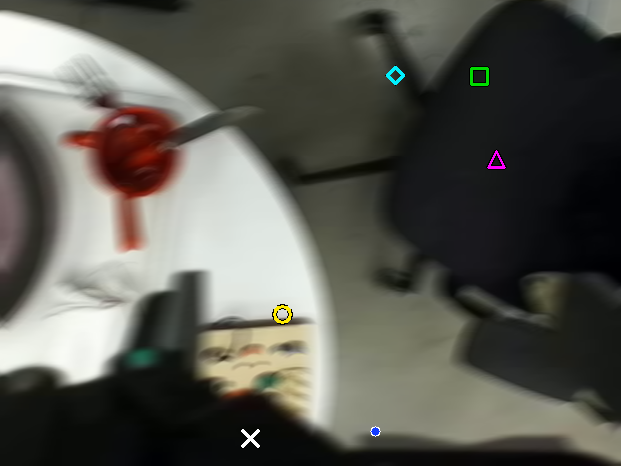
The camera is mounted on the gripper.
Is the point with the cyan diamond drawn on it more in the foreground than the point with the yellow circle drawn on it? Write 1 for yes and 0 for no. 0
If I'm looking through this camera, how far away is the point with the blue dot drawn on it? roughly 179.5 centimeters
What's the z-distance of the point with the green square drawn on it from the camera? roughly 113.9 centimeters
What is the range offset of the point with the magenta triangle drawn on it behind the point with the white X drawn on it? roughly 106.0 centimeters
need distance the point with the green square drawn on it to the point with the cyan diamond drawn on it roughly 51.6 centimeters
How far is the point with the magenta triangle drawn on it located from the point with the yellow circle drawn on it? roughly 54.1 centimeters
